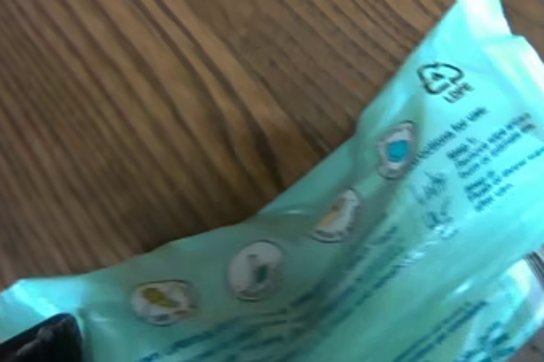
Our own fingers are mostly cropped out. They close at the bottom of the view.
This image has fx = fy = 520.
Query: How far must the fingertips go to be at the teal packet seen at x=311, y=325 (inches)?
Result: 0.2 inches
